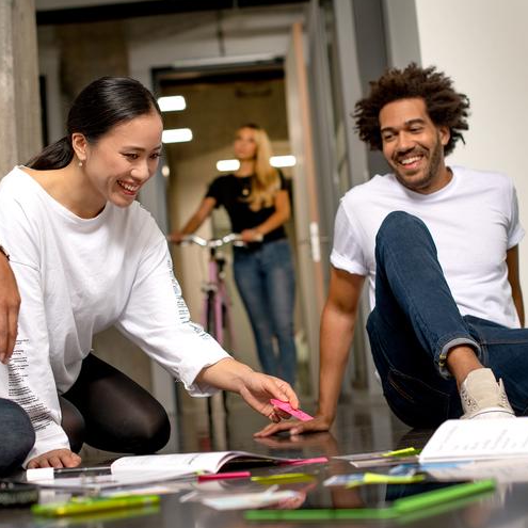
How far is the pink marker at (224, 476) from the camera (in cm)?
145.4
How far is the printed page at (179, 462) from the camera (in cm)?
155.6
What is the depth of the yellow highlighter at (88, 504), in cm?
110.4
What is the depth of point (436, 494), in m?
1.019
